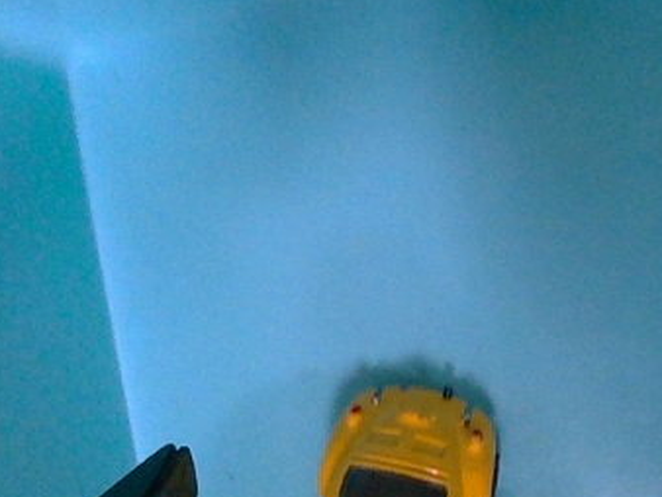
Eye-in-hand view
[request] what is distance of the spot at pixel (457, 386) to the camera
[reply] 216 mm
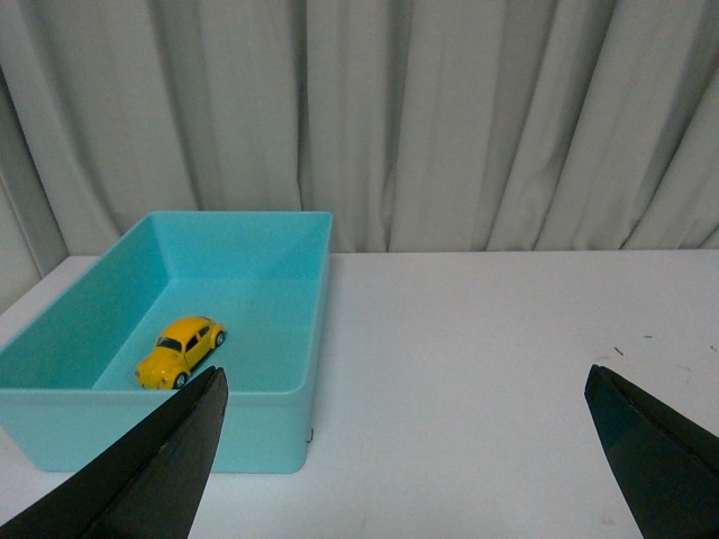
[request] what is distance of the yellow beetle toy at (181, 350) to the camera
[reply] 420 mm
